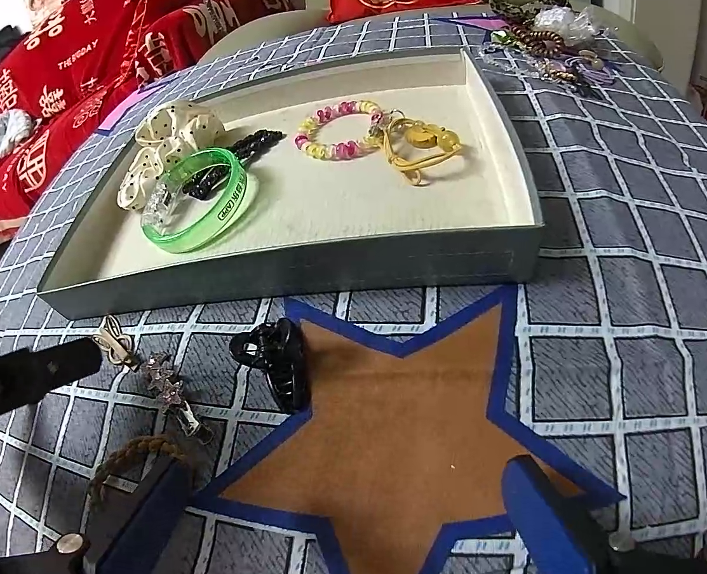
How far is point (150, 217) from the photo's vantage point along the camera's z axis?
23.1 centimetres

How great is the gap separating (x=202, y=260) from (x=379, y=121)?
0.491 feet

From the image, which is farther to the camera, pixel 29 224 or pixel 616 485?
pixel 29 224

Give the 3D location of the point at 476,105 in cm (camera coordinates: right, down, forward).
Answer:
(8.7, -13.3, 24.9)

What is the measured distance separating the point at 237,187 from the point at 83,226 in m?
0.135

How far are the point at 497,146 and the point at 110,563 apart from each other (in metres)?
0.247

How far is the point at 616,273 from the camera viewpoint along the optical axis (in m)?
0.155

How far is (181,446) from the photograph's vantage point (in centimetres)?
15.0

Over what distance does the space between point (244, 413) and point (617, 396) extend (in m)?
0.154

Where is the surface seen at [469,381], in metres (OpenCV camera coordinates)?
(0.045, 0.035, 0.142)

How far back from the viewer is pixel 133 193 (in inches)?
10.10

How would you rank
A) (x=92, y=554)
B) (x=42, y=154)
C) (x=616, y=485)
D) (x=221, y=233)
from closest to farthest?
(x=92, y=554) < (x=616, y=485) < (x=221, y=233) < (x=42, y=154)

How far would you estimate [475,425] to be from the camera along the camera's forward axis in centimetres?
13.1

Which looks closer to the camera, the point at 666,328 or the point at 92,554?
the point at 92,554

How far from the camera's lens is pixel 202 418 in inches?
6.16

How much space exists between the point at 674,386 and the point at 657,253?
0.075 meters

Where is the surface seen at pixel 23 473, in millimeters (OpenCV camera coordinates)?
(-208, 105, 157)

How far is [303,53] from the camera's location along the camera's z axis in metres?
0.413

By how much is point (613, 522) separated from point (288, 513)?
0.398 ft

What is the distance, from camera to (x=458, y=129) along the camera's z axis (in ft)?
0.791

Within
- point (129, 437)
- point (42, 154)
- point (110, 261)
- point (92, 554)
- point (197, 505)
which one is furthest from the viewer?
point (42, 154)

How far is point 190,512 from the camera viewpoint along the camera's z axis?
13.1 cm

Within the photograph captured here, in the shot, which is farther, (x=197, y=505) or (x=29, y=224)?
(x=29, y=224)
